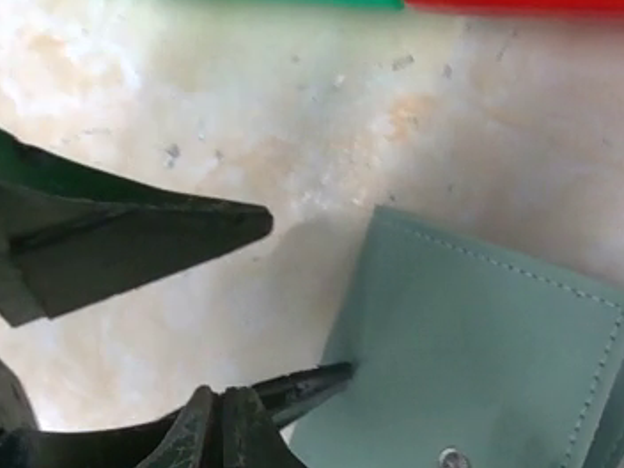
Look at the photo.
| the spot at (385, 208) depth estimate | 8 inches |
| the spot at (190, 84) camera range | 10 inches |
| estimated depth of the spot at (410, 343) | 8 inches |
| lens-to-spot at (132, 265) distance | 8 inches |
| nearer the camera, the spot at (559, 286) or the spot at (176, 107) | the spot at (559, 286) |
| the spot at (176, 107)–the spot at (410, 343) distance | 5 inches |
| estimated depth of the spot at (132, 282) | 8 inches |
